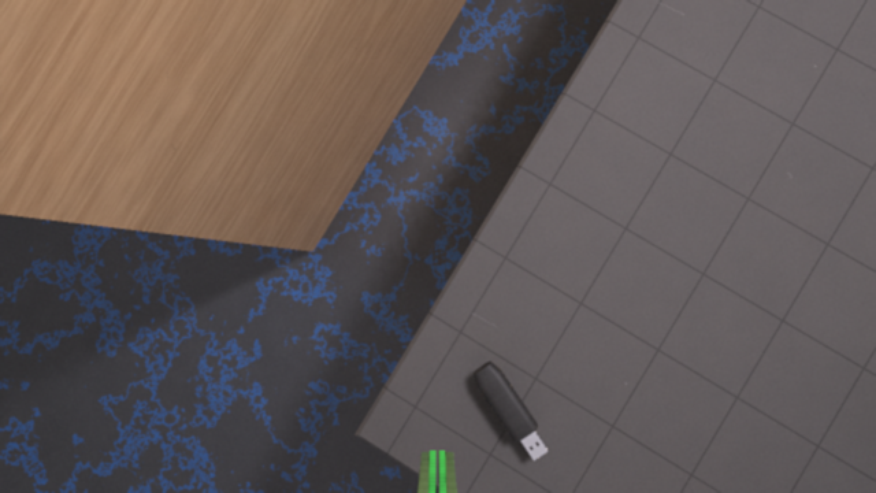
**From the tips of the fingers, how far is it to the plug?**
8.9 centimeters

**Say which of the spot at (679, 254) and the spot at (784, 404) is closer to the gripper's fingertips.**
the spot at (679, 254)

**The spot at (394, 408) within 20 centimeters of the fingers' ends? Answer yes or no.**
yes

